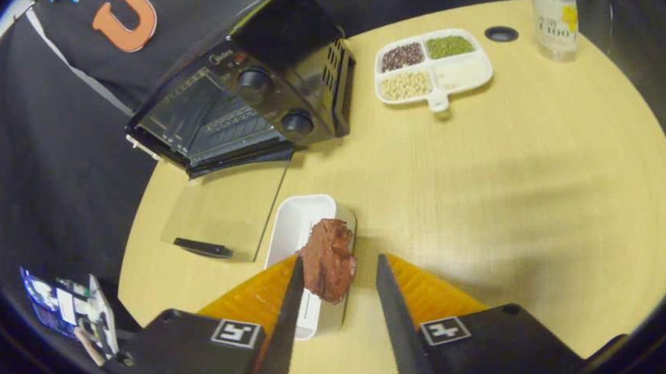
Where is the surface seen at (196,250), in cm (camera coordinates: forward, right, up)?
(29.6, -18.2, -10.3)

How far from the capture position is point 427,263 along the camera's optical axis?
7.98 inches

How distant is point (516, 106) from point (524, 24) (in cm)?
24.3

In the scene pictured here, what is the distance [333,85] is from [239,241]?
0.27 meters

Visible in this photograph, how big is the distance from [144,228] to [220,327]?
692 mm

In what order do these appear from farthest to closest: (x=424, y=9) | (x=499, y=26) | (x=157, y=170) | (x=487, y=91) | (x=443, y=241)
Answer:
(x=157, y=170) → (x=424, y=9) → (x=499, y=26) → (x=487, y=91) → (x=443, y=241)

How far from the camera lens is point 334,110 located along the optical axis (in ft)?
0.97

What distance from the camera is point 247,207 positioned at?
0.36 m

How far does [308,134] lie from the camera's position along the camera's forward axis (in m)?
0.28

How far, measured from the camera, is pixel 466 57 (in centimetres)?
25.7

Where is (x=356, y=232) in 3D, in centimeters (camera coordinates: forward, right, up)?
(25.4, 2.4, -5.3)

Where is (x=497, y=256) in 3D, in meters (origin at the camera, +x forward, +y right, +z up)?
(0.172, 0.135, -0.072)

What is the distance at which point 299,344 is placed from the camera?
0.22m

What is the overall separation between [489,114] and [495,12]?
12.48 inches

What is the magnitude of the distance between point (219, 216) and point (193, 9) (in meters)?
0.65

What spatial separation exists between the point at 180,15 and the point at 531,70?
842 mm

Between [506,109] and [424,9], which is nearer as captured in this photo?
[506,109]

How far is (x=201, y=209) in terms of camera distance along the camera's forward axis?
1.379ft

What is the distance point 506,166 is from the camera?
200mm

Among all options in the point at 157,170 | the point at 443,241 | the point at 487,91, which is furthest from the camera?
the point at 157,170

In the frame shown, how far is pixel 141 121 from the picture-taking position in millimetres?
320

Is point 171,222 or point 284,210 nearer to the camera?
point 284,210

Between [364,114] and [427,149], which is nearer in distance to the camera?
[427,149]
